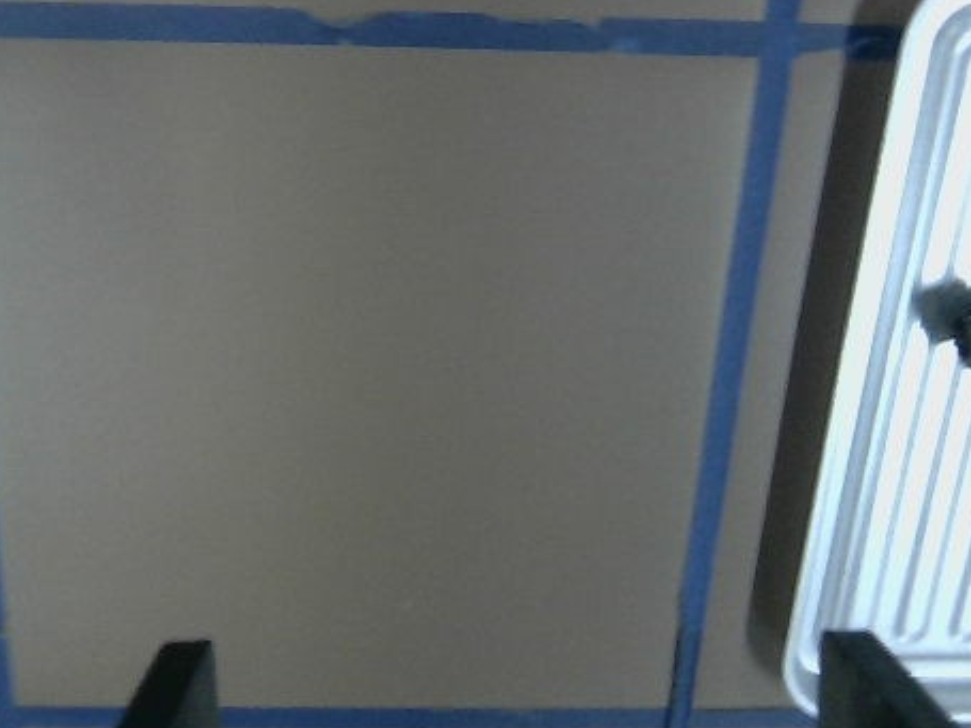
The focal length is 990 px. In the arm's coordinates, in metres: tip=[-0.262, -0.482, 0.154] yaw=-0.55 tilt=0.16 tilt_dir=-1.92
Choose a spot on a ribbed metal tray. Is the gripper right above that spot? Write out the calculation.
Ribbed metal tray: at (961, 528)
Where the gripper would land: (458, 342)
Gap right in the image ≈ 0.174 m
Gap up in the image ≈ -0.073 m
Image right, in the arm's axes = (cos(yaw), sin(yaw)) = (cos(-0.55), sin(-0.55)) = (0.853, -0.523)
Image up, in the arm's axes = (-sin(yaw), cos(yaw)) = (0.523, 0.853)
Move = gap right × image right + gap up × image up = 0.174 × (0.853, -0.523) + (-0.073) × (0.523, 0.853) = (0.110, -0.153) m
Goal = tip + move = (-0.262, -0.482) + (0.110, -0.153) = (-0.152, -0.635) m
Length of the move = √(0.110² + (-0.153)²) = 0.188 m
Lined up (within 0.02 m)? 0.188 ≥ 0.02, so no
